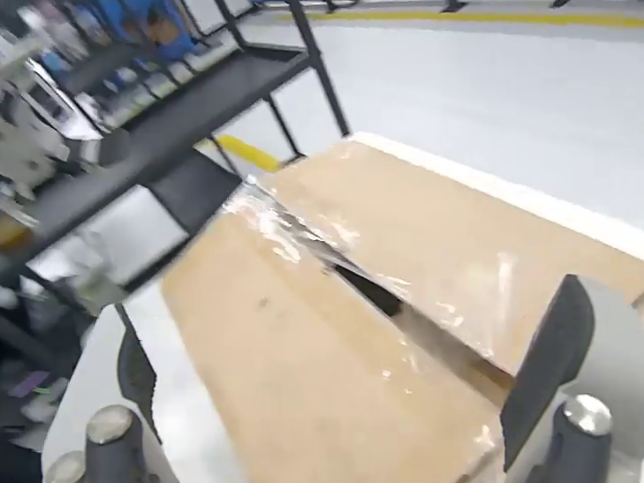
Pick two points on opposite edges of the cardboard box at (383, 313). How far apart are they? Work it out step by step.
Physical size ≈ 23.3 cm
Edge pixels: (249, 475), (484, 193)
Size in pixels = √((484 − 249)² + (475 − 193)²) = 367 px
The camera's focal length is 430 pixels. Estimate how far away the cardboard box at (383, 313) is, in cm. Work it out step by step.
Distance from the camera = focal length × physical size / size in pixels = 430 × 23.3 / 367 = 27.3 cm
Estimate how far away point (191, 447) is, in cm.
44.7
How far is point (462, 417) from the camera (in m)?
0.209
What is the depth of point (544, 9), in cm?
222.6
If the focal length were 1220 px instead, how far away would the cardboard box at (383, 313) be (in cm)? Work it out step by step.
Distance from the camera = focal length × physical size / size in pixels = 1220 × 23.3 / 367 = 77.5 cm
